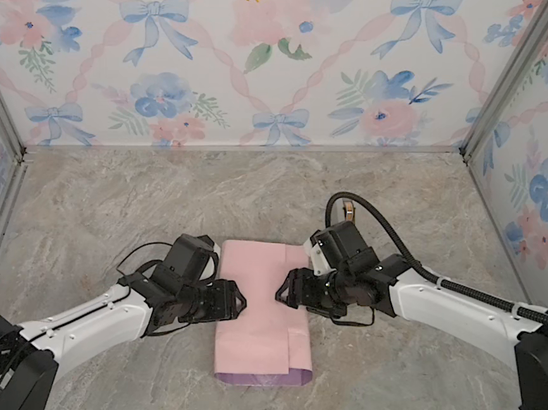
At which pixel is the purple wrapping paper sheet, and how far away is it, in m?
(269, 342), 0.837 m
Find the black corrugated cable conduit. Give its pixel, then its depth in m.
(436, 277), 0.591 m
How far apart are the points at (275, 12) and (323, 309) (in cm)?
62.0
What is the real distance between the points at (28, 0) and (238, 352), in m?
0.811
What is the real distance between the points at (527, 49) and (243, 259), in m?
0.768
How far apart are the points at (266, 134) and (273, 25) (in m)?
0.318
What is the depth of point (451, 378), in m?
0.874
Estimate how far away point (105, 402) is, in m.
0.840
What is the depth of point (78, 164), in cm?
121.4
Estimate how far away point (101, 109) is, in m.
1.188
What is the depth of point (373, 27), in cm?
103.0
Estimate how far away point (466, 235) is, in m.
1.080
